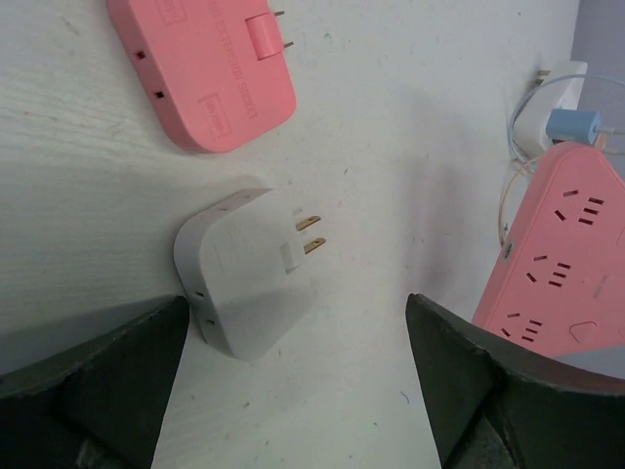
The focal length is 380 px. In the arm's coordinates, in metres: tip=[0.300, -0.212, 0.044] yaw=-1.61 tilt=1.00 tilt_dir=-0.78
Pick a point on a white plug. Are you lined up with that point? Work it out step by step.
White plug: at (239, 251)
Going straight down, the gripper lands at: (265, 289)
Error right in the picture ≈ -0.014 m
Error up in the picture ≈ 0.018 m
Picture right, in the arm's axes = (cos(yaw), sin(yaw)) = (cos(-1.61), sin(-1.61)) = (-0.039, -0.999)
Picture up, in the arm's axes = (-sin(yaw), cos(yaw)) = (0.999, -0.039)
Move = error right · picture right + error up · picture up = -0.014 · (-0.039, -0.999) + 0.018 · (0.999, -0.039) = (0.019, 0.013) m
Target = tip + move = (0.300, -0.212) + (0.019, 0.013) = (0.319, -0.199) m
Distance to move = √(0.019² + 0.013²) = 0.023 m
Lined up (within 0.02 m)? 0.023 ≥ 0.02, so no
